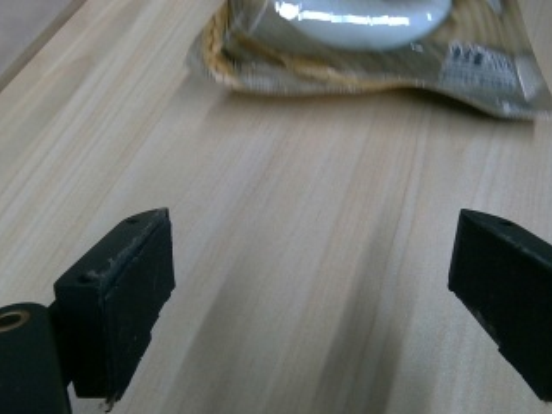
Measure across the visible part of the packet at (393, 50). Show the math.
Real span ≈ 14.6 cm
Edges: (200, 37), (537, 61)
Span in pixels = √((537 - 200)² + (61 - 37)²) = 338 px
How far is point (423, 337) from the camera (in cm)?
12.0
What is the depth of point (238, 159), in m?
0.148
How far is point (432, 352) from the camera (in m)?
0.118
